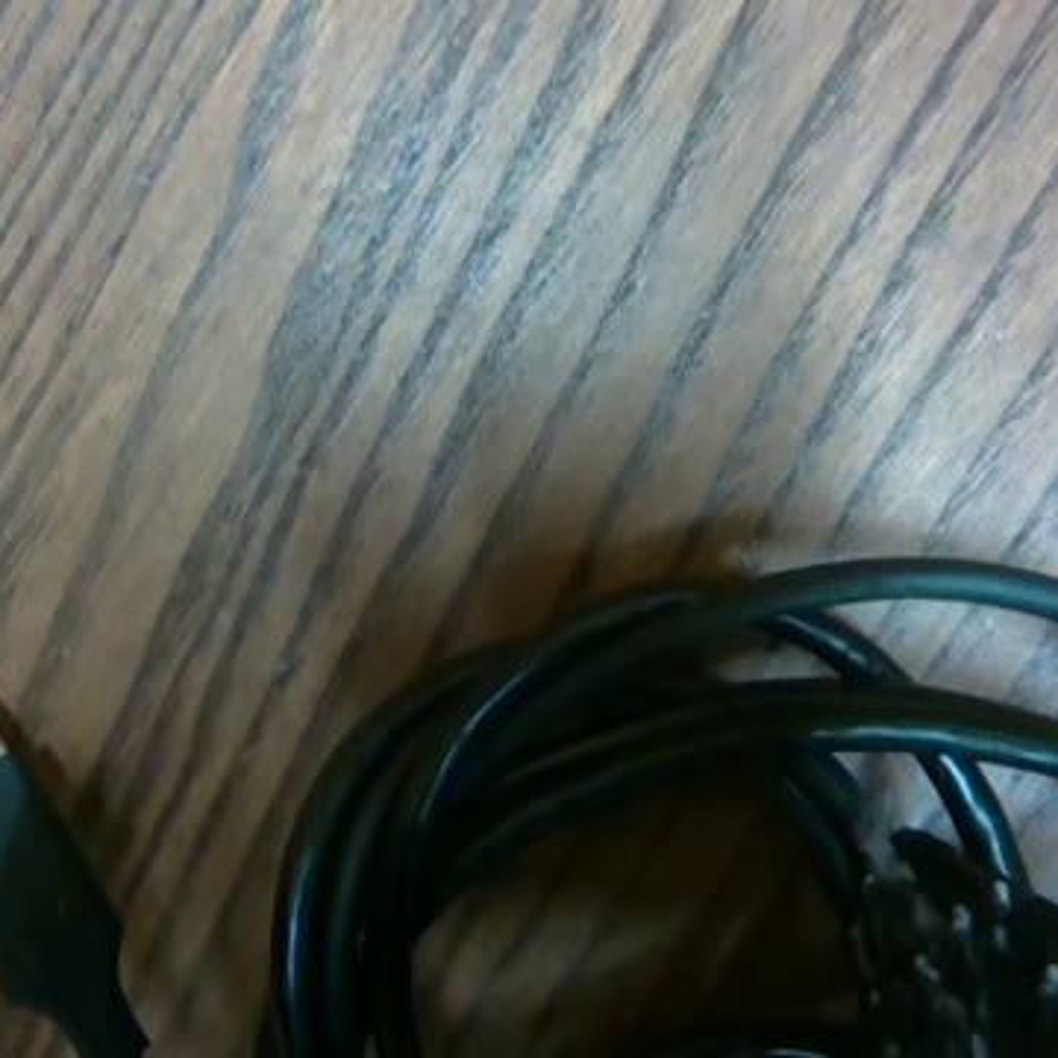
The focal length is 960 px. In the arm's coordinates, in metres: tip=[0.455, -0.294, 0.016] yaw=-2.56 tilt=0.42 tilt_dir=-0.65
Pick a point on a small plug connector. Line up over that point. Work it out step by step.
Small plug connector: at (54, 924)
Spot straight below the gripper: (431, 861)
Offset right in the picture ≈ -0.045 m
Offset up in the picture ≈ -0.014 m
Picture right, in the arm's axes = (cos(yaw), sin(yaw)) = (cos(-2.56), sin(-2.56)) = (-0.836, -0.549)
Picture up, in the arm's axes = (-sin(yaw), cos(yaw)) = (0.549, -0.836)
Move = offset right * picture right + offset up * picture up = -0.045 * (-0.836, -0.549) + (-0.014) * (0.549, -0.836) = (0.030, 0.036) m
Target = tip + move = (0.455, -0.294) + (0.030, 0.036) = (0.485, -0.258) m
Length of the move = sqrt(0.030^2 + 0.036^2) = 0.047 m
Lined up before moving (within 0.02 m)? 0.047 >= 0.02, so no
